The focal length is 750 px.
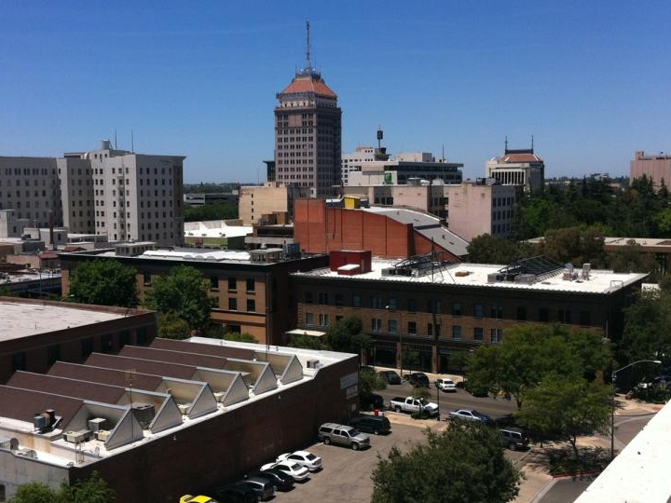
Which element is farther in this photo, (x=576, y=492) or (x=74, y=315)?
(x=74, y=315)

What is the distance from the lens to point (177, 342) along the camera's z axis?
171 ft

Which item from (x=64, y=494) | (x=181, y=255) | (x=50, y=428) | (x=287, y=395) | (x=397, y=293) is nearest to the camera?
(x=64, y=494)

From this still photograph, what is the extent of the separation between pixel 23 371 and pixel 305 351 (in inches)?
720

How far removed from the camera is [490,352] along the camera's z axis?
1912 inches

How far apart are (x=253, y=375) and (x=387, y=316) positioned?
23087mm

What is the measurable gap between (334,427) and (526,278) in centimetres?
2466

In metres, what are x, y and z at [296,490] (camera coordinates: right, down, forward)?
(-1.99, 12.28, 38.71)

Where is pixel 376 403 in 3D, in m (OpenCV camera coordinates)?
(2.91, 10.93, 54.07)

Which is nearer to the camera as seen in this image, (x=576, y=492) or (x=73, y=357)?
(x=576, y=492)

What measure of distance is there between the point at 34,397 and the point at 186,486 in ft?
29.9

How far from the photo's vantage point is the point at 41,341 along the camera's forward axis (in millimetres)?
47119

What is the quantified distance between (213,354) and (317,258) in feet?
89.5

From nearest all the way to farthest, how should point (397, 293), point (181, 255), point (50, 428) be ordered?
point (50, 428) → point (397, 293) → point (181, 255)

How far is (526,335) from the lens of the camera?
50.7 meters

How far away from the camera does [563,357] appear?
46.5 m

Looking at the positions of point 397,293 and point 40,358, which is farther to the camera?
point 397,293

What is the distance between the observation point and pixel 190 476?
36.7 m

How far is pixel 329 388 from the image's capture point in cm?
4775

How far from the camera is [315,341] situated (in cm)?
6084

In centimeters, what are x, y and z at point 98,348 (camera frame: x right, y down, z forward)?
(-1605, 660, 5097)

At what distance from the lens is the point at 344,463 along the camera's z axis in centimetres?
4253

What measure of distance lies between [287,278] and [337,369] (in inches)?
1000
